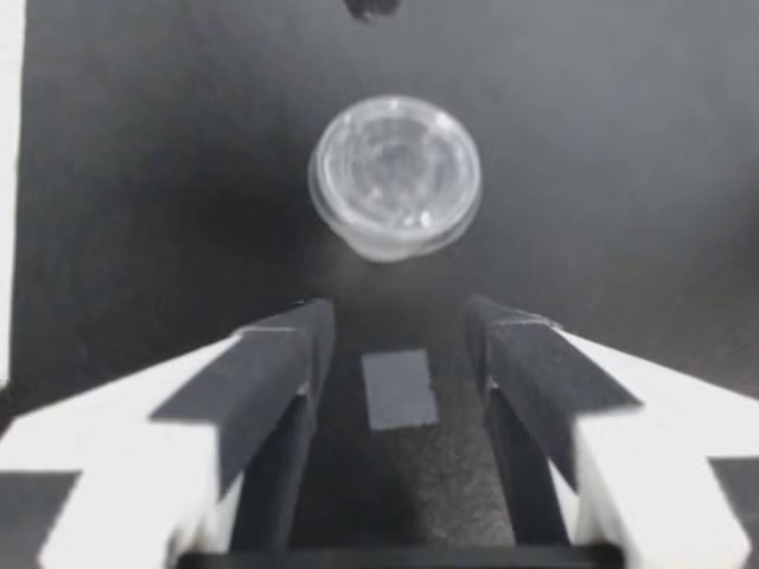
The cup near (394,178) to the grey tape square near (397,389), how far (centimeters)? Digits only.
6.2
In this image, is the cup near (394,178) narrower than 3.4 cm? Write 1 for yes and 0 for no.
0
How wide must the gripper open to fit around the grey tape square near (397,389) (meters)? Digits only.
0.018
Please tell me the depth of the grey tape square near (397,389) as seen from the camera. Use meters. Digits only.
0.209
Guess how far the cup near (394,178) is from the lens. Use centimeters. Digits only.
22.3
